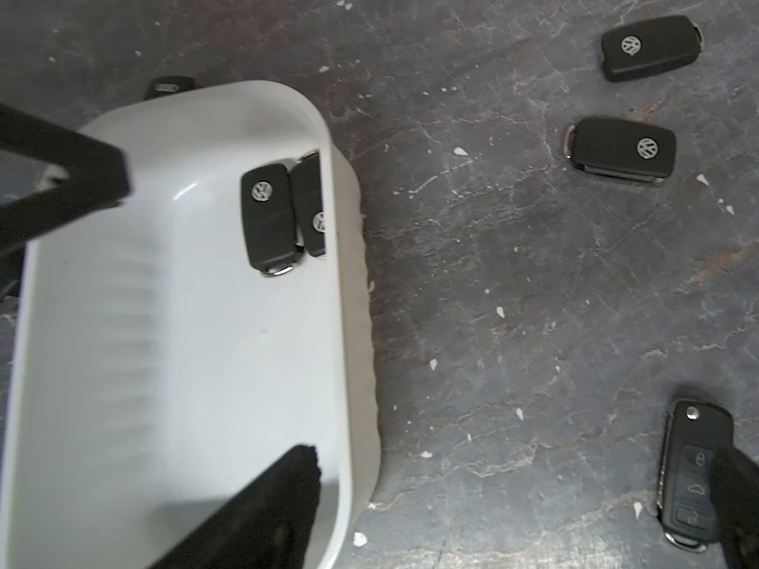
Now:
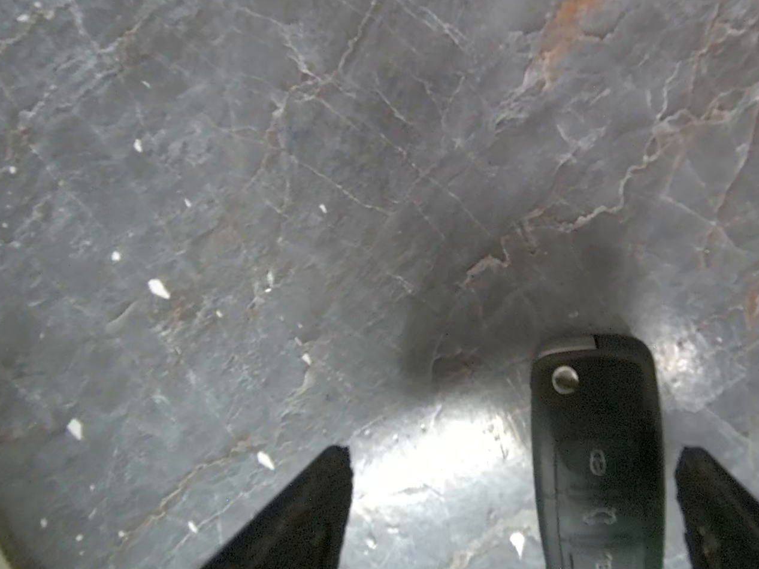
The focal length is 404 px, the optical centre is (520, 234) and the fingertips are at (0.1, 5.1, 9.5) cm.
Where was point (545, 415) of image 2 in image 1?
[678, 428]
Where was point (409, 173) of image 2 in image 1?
[630, 300]
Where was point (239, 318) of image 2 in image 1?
[533, 338]
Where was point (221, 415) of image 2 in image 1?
[507, 382]
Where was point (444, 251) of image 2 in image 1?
[637, 339]
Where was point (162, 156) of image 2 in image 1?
[525, 257]
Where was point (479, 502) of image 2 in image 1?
[622, 477]
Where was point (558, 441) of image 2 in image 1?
[683, 443]
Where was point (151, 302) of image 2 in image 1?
[494, 317]
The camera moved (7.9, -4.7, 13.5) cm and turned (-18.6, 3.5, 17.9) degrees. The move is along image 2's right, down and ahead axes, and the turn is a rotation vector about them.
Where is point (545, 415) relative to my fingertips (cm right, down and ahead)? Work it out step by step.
Match in image 1: (678, 428)
Lens distortion: small
Corrected for the turn = (678, 428) rotated by (18.6, -3.5, -17.9) degrees = (667, 236)
Parallax in y = 236 - 415 = -179 px
Pixels from centre = 236 - 234 = 2 px
Depth = (focal length × move down - pixels from centre × move ahead) / parallax = (404 × (-4.7) - 2 × 13.5) / (-179) = (-1898.8 - 27) / (-179) = -1925.8 / (-179) = 10.8 cm
Right of the camera ≈ 0.7 cm
Down from the camera ≈ 4.5 cm
Offset = (right, down, depth) - fingertips = (0.7, 4.5, 10.8) - (0.1, 5.1, 9.5) = (0.6, -0.6, 1.3) cm
Would the fingertips close on that exact spot? maybe
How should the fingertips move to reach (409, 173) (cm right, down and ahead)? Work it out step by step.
Match in image 1: (630, 300)
Lens distortion: small
Corrected for the turn = (630, 300) rotated by (18.6, -3.5, -17.9) degrees = (600, 136)
Parallax in x = 600 - 409 = 191 px
Pixels from centre = 600 - 520 = 80 px
Depth = (focal length × move right - pixels from centre × move ahead) / parallax = (404 × 7.9 - 80 × 13.5) / 191 = (3191.6 - 1080) / 191 = 2111.6 / 191 = 11.1 cm
Right of the camera ≈ -3.0 cm
Down from the camera ≈ -1.5 cm
Offset = (right, down, depth) - fingertips = (-3.0, -1.5, 11.1) - (0.1, 5.1, 9.5) = (-3.1, -6.6, 1.6) cm
Would the fingertips close on that exact spot? no
